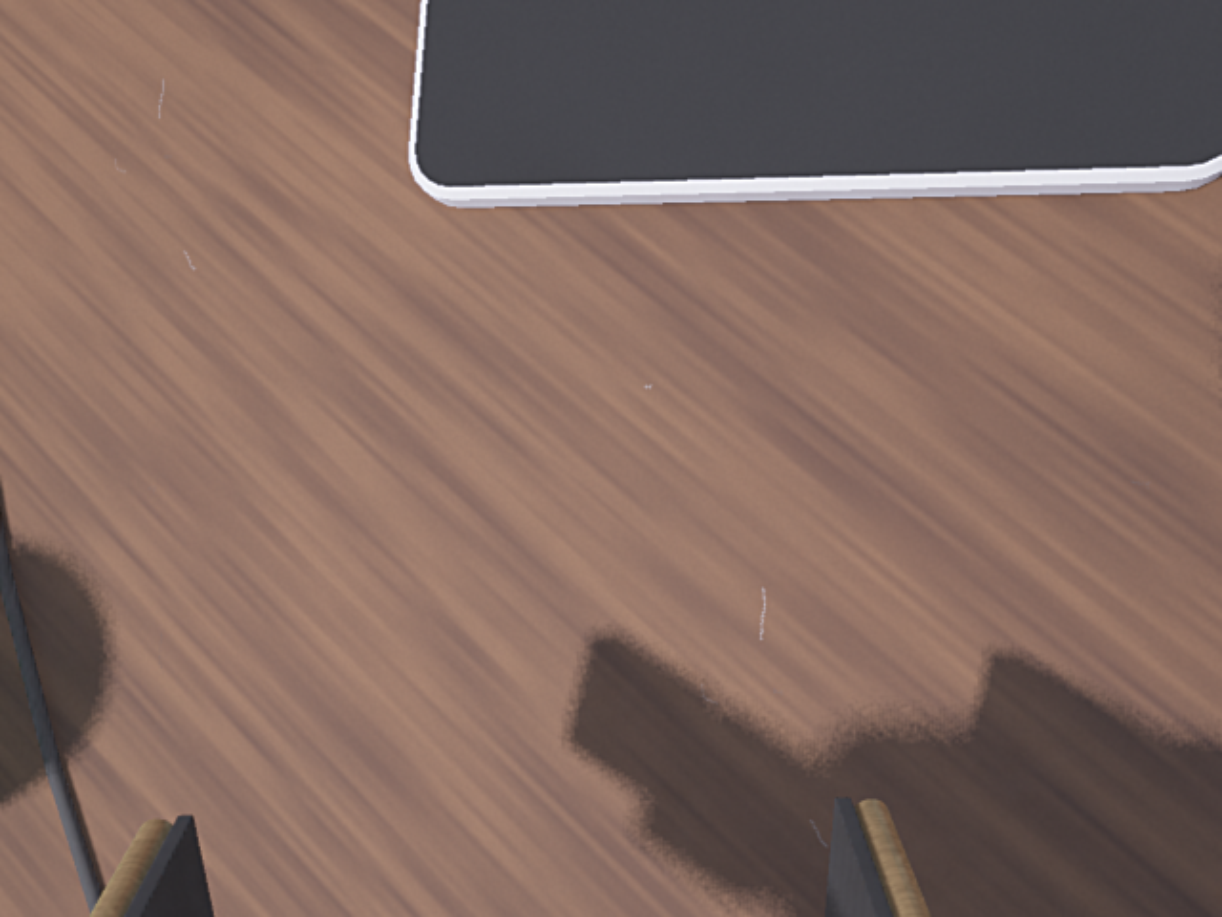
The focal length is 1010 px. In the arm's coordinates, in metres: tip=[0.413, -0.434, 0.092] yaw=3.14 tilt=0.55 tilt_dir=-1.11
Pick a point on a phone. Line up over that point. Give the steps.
Phone: at (812, 100)
Spot straight below the gripper: (648, 761)
Error right in the image ≈ 0.037 m
Error up in the image ≈ 0.125 m
Image right, in the arm's axes = (cos(yaw), sin(yaw)) = (cos(3.14), sin(3.14)) = (-1.000, 0.002)
Image up, in the arm's axes = (-sin(yaw), cos(yaw)) = (-0.002, -1.000)
Move = error right × image right + error up × image up = 0.037 × (-1.000, 0.002) + 0.125 × (-0.002, -1.000) = (-0.037, -0.125) m
New position = tip + move = (0.413, -0.434) + (-0.037, -0.125) = (0.376, -0.559) m
Distance to move = √((-0.037)² + (-0.125)²) = 0.130 m
Lined up before moving (within 0.02 m)? 0.130 ≥ 0.02, so no
